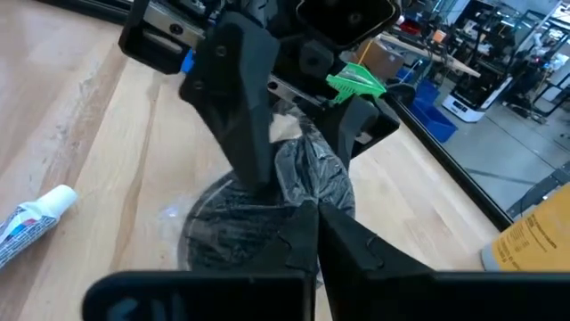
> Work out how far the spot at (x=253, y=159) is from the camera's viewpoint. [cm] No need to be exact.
That's 12 centimetres.
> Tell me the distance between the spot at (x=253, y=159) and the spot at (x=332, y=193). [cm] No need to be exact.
My estimate is 4 centimetres.
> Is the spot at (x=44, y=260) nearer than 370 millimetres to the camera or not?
Yes
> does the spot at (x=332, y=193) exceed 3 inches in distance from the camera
Yes
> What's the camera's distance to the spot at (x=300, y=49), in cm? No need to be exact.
Maybe 17 centimetres.
